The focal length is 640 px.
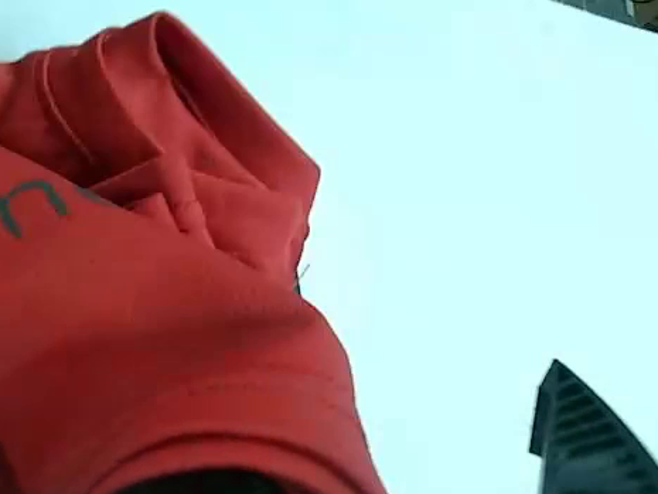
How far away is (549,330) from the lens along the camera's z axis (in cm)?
29.4

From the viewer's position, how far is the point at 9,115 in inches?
7.78

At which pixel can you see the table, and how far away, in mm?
(503,156), 312 mm

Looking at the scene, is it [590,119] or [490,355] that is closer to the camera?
[490,355]

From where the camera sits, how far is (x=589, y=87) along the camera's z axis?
0.345m

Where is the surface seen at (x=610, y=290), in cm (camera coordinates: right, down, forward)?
(14.2, 2.2, 31.3)

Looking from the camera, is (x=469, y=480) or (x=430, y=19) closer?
(x=469, y=480)

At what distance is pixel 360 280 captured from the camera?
0.267m

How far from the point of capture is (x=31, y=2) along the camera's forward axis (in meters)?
0.252

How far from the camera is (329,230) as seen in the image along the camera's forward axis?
0.883 ft

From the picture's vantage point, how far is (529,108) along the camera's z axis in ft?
1.069

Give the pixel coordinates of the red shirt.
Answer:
(120, 297)

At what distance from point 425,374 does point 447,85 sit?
0.462 feet

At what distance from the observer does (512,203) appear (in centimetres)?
30.6

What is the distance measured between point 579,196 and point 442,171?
0.080 m

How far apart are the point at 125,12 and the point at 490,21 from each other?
178 mm

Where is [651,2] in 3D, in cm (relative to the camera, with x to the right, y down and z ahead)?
(80.8, -61.3, 159.1)

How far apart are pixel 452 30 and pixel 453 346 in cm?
15.8
